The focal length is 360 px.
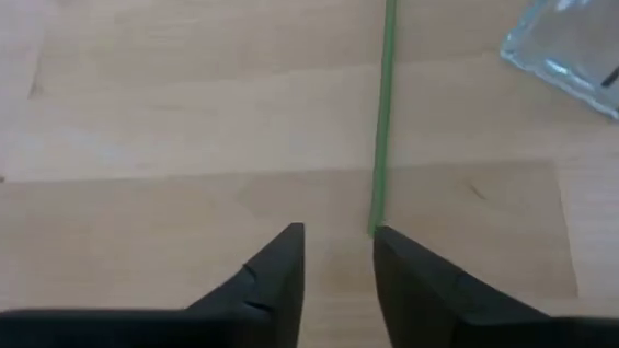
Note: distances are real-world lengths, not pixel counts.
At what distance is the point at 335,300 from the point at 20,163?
0.583ft

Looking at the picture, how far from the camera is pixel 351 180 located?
146 millimetres

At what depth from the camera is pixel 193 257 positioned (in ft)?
0.496

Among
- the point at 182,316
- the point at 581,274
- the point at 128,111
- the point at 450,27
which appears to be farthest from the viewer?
the point at 128,111

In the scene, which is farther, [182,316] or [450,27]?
[450,27]

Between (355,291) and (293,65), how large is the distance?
0.103 metres

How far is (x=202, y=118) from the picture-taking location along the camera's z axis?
0.168 metres

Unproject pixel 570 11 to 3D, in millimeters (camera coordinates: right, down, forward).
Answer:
(107, -67, 144)

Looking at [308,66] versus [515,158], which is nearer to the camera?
[515,158]

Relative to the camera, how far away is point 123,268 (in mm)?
157

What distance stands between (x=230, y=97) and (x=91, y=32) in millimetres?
101

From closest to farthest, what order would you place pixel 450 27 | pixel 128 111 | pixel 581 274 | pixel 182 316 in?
pixel 182 316
pixel 581 274
pixel 450 27
pixel 128 111

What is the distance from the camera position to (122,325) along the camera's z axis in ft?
0.112

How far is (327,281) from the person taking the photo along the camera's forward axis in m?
0.137

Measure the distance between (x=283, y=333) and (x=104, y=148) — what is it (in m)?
0.153

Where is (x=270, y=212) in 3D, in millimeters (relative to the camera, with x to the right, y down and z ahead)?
(-17, 16, 149)

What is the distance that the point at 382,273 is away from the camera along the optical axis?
9.3 centimetres

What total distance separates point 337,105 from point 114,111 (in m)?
0.115

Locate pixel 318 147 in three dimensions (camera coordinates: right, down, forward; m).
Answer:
(0.004, -0.012, 0.152)

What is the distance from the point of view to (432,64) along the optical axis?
15.1 centimetres

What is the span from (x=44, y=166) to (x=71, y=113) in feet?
0.101

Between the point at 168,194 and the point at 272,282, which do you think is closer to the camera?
the point at 272,282

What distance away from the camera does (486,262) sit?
12.8 centimetres
